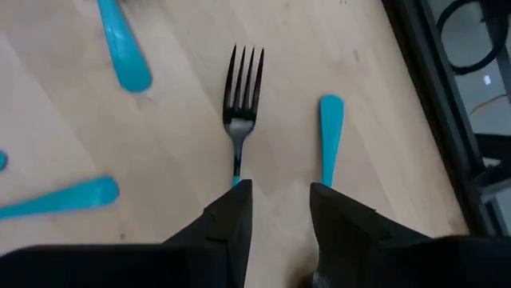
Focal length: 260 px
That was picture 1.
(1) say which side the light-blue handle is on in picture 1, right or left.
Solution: left
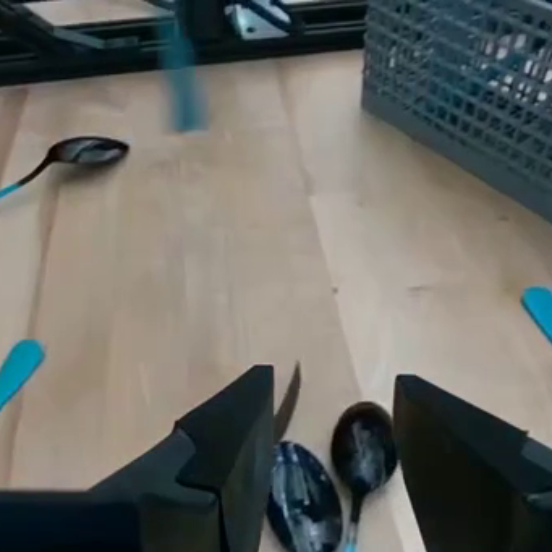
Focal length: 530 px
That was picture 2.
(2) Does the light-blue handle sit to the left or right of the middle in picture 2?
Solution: right
